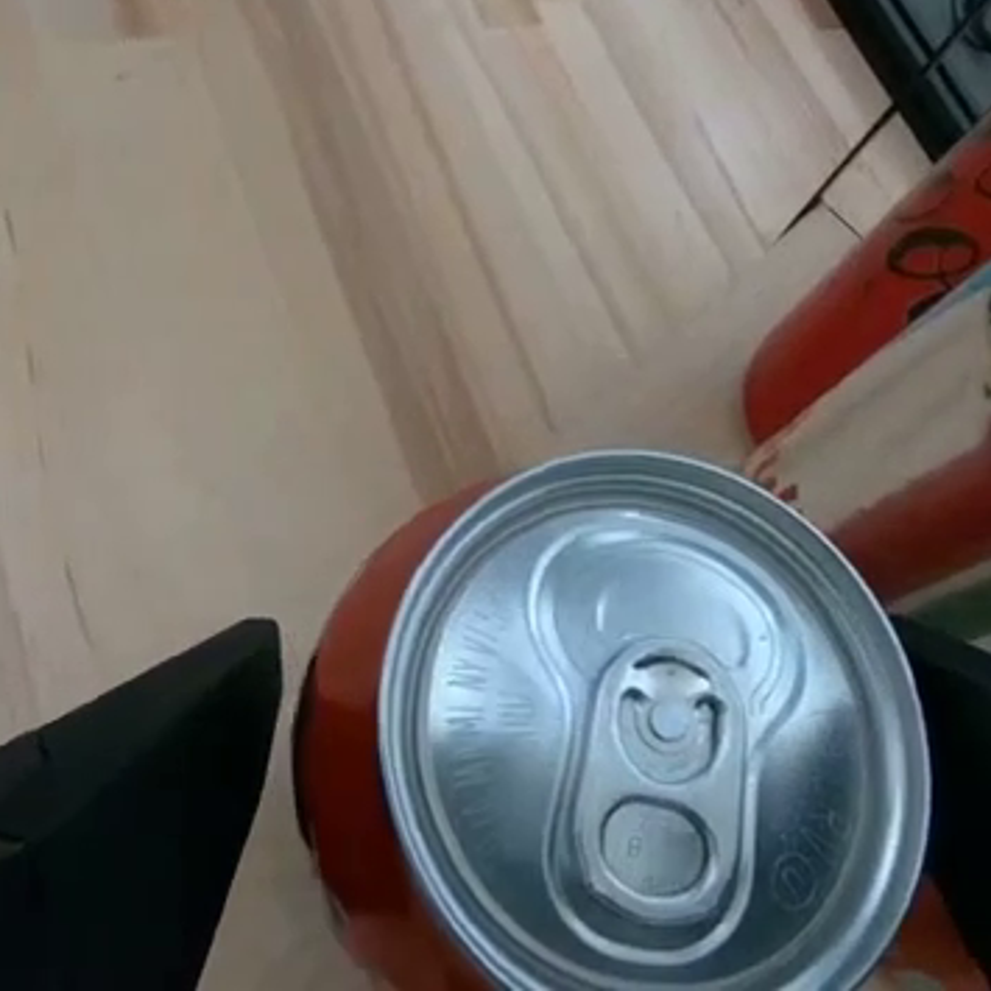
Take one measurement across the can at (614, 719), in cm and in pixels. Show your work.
Physical size ≈ 5.9 cm
Edge pixels: (308, 722), (919, 718)
Size in pixels = √((919 - 308)² + (722 - 718)²) = 611 px
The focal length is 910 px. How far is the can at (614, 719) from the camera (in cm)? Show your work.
Depth = focal length × physical size / size in pixels = 910 × 5.9 / 611 = 8.8 cm
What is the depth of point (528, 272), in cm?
31.3
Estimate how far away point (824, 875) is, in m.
0.080
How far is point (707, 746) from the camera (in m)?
0.083
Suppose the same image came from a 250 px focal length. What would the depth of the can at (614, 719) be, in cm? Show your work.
Depth = focal length × physical size / size in pixels = 250 × 5.9 / 611 = 2.4 cm
